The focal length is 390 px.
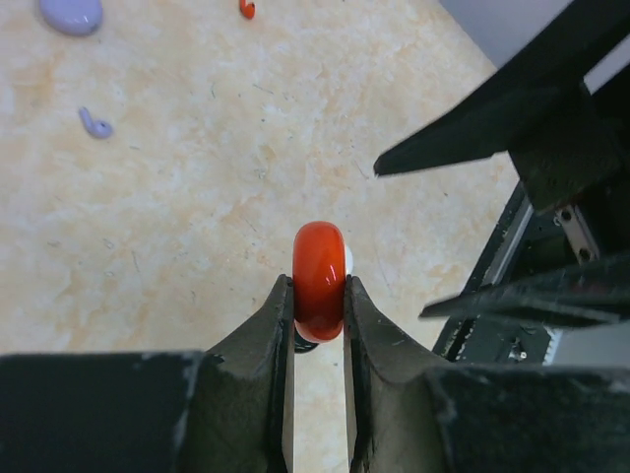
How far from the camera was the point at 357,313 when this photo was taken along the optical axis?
106 millimetres

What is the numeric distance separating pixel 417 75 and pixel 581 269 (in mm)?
472

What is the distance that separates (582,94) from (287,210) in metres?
0.276

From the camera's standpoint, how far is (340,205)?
0.423 m

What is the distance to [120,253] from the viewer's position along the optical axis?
317 millimetres

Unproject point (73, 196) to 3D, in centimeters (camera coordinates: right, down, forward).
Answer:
(-20.3, -3.3, 31.4)

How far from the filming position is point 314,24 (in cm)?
47.9

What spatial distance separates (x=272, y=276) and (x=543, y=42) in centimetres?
28.2

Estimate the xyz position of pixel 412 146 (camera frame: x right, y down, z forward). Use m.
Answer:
(0.041, -0.040, 0.170)

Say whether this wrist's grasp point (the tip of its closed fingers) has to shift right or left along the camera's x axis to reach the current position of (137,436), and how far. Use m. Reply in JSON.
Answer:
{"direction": "left", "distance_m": 0.017}

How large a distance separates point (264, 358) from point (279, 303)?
0.039 metres

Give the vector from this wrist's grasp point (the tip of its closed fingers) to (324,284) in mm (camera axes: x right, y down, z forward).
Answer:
(1, -2, -13)

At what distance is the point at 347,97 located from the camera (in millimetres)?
470

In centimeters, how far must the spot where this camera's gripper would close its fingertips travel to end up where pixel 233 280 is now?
21.9

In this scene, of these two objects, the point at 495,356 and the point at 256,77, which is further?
the point at 495,356

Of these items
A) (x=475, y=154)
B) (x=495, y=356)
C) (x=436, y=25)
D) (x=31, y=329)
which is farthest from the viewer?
(x=436, y=25)

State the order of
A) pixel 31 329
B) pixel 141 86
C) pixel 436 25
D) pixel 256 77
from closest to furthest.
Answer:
pixel 31 329, pixel 141 86, pixel 256 77, pixel 436 25

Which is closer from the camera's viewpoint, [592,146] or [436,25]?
[592,146]

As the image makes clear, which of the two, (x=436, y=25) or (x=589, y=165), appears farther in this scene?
(x=436, y=25)

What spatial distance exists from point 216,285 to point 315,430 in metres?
0.159

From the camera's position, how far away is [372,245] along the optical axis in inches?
16.81

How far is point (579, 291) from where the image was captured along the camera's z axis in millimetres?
131

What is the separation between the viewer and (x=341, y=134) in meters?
0.449

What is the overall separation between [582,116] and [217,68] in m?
0.350

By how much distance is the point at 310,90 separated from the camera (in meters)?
0.448

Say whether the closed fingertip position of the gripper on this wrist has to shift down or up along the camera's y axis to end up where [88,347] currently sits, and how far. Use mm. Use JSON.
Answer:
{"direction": "down", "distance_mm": 65}

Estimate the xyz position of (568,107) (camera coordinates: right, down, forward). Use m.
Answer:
(0.109, -0.056, 0.167)
